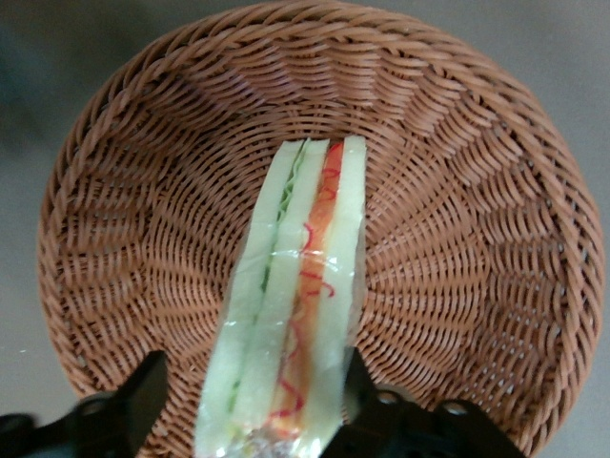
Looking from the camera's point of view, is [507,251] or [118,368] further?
[118,368]

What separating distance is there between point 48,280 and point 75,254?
0.76 inches

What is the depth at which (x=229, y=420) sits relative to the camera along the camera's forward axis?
0.398 ft

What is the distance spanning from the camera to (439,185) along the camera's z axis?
0.210 m

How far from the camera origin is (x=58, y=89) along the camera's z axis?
9.24 inches

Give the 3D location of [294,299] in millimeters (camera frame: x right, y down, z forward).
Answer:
(-5, 25, 142)

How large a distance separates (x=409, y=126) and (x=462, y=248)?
7.6cm

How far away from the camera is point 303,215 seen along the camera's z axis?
0.536 ft

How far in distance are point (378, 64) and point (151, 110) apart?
0.117 meters

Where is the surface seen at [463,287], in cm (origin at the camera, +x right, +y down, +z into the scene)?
(9.3, 3.2, 21.9)

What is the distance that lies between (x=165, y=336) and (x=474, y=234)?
20.8 centimetres

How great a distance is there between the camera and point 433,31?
156mm

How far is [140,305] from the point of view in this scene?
9.71 inches

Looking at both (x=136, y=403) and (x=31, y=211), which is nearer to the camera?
(x=136, y=403)

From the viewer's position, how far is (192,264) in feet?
0.774

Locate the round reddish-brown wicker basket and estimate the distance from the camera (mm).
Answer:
[457, 239], 213 mm

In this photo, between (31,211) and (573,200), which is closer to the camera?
(573,200)

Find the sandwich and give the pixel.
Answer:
(295, 286)

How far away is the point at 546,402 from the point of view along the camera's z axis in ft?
0.616
